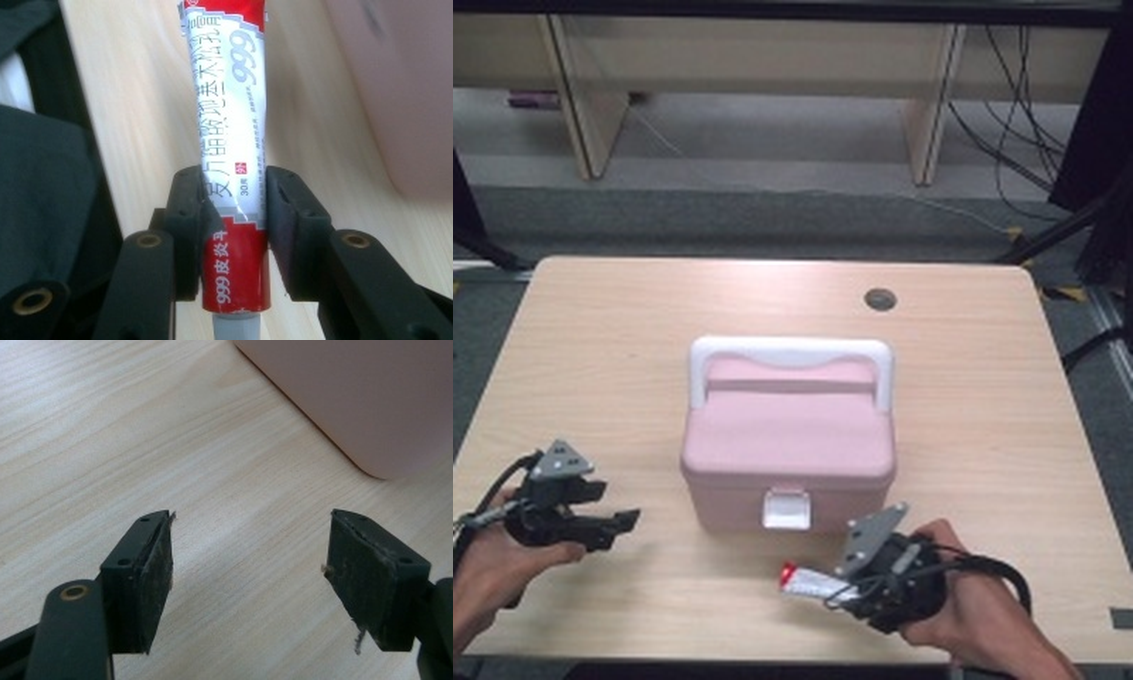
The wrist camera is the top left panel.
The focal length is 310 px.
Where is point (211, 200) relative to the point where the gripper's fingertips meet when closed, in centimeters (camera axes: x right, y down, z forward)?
(-0.5, 0.2, -2.4)

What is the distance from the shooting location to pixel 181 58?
161 mm

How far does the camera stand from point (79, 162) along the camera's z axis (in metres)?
0.220

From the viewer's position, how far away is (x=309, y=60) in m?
0.166

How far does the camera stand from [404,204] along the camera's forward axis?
0.524 ft

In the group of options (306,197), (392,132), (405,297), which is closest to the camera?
(405,297)

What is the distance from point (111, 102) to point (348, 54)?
12.7 centimetres

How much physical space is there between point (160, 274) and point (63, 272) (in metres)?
0.191

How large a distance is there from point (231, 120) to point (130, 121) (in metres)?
0.082

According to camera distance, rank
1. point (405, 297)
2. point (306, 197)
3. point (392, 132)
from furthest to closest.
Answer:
point (392, 132)
point (306, 197)
point (405, 297)

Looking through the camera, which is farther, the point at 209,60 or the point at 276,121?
the point at 276,121

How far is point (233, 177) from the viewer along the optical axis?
89 mm

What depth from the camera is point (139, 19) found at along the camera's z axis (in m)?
0.162

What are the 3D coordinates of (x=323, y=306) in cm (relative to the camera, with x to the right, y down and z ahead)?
(2.2, 3.2, 7.3)

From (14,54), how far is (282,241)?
280 mm

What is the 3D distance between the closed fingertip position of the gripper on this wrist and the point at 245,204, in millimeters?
25

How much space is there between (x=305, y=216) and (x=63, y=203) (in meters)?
0.199

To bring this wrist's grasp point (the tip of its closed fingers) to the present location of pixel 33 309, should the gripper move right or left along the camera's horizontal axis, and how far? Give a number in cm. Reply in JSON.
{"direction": "left", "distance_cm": 3.5}

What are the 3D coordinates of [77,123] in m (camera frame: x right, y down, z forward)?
(-0.116, -0.036, 0.231)

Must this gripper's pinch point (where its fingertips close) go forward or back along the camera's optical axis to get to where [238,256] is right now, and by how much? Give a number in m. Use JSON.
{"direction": "back", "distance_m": 0.025}

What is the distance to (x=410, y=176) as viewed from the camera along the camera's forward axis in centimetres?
15.3

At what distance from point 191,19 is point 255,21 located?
1.9 centimetres

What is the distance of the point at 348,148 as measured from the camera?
0.161 m

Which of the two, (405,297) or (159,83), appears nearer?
(405,297)

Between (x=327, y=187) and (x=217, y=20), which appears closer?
(x=217, y=20)

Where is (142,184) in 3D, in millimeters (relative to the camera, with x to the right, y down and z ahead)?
(-42, 7, 150)

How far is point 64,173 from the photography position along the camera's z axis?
0.220 metres
